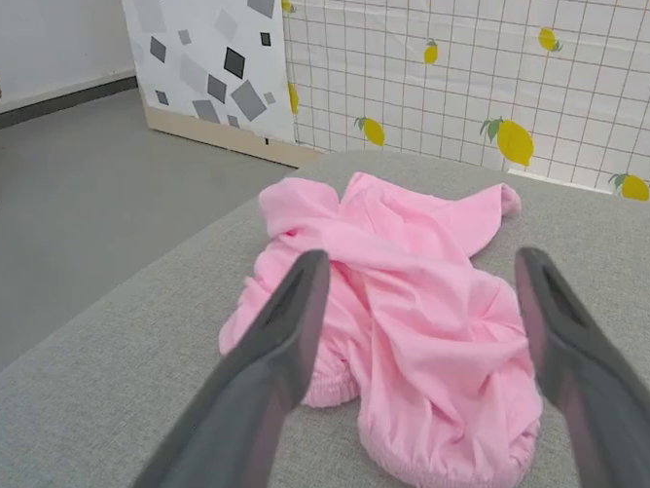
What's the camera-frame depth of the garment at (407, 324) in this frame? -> It's roughly 9.2 in from the lens.
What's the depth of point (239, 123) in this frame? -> It's roughly 53.6 in from the lens.
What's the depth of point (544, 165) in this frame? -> It's roughly 37.1 in from the lens.
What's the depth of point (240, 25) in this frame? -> It's roughly 46.7 in from the lens.
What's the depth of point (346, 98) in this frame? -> It's roughly 44.6 in from the lens.
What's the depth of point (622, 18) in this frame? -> It's roughly 29.1 in from the lens.
